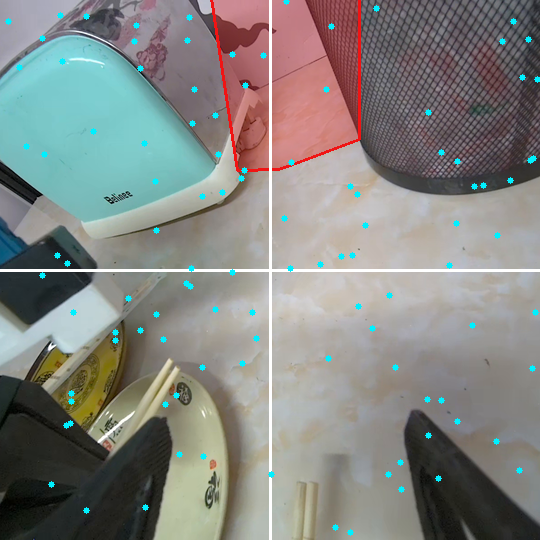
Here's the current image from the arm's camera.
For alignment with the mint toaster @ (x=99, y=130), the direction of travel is left.
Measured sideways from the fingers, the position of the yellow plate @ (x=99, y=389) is 183mm left.
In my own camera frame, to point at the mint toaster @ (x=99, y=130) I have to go up.
